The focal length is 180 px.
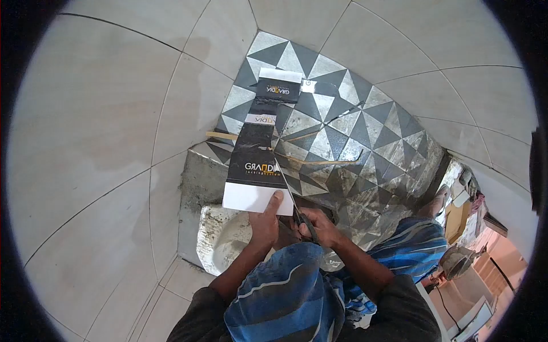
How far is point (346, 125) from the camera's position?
63.8 centimetres

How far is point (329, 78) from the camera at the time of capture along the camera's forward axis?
579 millimetres

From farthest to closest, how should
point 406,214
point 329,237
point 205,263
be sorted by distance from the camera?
point 406,214
point 205,263
point 329,237

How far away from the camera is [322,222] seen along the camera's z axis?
0.368 metres

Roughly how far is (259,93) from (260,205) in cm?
42.4

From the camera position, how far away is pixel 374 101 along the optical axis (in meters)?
0.594

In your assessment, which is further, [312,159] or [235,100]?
[312,159]

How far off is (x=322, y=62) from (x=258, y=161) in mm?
474

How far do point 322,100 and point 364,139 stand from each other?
238mm

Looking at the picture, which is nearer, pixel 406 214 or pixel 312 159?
pixel 312 159

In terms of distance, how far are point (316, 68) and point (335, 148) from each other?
1.066 feet

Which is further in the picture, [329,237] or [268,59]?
[268,59]

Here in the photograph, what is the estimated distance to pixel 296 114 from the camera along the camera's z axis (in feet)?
2.073

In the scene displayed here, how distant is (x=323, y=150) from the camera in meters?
0.675

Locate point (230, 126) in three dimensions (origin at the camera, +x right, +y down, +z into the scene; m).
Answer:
(-0.174, -0.173, 0.642)

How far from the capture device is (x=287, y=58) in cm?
55.9

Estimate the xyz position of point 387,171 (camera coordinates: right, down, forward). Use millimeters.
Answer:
(514, -2, 692)

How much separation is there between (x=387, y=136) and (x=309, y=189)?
430mm

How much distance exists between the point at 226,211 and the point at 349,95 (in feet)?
2.012

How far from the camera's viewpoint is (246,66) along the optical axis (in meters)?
0.572

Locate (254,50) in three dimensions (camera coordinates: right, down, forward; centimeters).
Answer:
(-8.4, -46.6, 55.0)

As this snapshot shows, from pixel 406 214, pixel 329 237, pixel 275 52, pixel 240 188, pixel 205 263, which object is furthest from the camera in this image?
pixel 406 214

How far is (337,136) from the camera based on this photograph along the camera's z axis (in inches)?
25.78
